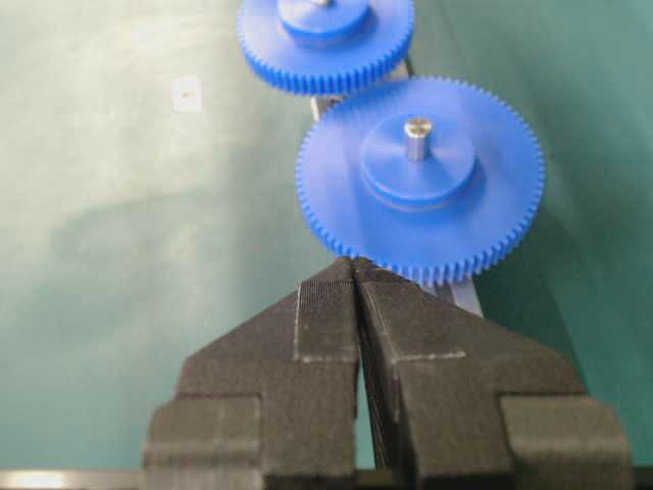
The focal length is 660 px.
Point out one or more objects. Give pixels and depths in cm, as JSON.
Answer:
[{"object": "metal pin", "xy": [417, 138], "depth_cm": 30.7}, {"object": "wider blue gear", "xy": [420, 179], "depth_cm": 31.6}]

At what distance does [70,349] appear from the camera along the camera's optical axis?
356 millimetres

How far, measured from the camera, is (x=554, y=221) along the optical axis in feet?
1.206

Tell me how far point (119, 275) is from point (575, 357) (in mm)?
248

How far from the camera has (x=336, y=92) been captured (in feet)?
1.079

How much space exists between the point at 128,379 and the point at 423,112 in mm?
205

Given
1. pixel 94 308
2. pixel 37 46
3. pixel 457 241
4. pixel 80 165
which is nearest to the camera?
pixel 457 241

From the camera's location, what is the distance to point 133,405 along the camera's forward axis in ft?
1.101

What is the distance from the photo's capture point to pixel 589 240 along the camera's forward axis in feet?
1.179

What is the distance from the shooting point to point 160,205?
15.77 inches

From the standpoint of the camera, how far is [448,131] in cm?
33.0

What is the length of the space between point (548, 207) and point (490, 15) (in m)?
0.163

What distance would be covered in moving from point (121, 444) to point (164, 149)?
0.188 metres

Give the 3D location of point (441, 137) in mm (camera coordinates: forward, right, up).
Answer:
(328, 59, 58)

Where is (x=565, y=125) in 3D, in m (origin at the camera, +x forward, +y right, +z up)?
(0.401, 0.148, 0.078)

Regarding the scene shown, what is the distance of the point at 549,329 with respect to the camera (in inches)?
13.18

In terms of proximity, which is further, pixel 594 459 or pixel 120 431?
pixel 120 431

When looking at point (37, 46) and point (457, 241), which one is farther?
point (37, 46)
